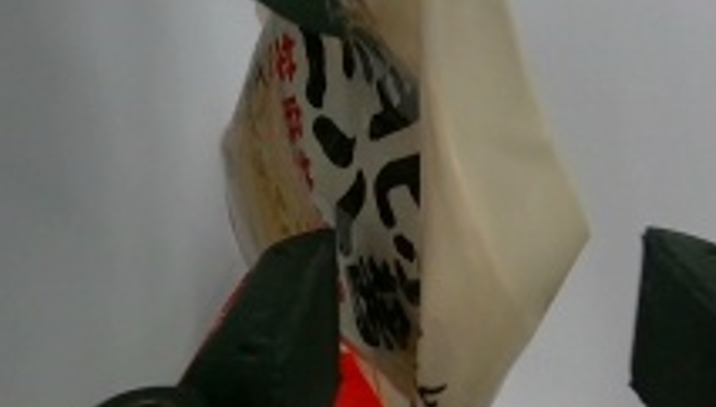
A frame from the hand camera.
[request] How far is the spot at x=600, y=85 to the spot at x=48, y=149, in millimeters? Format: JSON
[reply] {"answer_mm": 214}
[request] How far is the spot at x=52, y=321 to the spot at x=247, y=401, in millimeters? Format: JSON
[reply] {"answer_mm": 211}
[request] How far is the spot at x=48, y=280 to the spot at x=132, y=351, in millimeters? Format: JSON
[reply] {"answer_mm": 38}
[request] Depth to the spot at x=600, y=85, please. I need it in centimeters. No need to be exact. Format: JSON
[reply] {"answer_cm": 30}
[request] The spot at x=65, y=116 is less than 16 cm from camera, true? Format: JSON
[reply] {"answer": false}
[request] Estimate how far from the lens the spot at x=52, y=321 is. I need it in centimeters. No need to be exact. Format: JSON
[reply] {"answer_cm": 26}
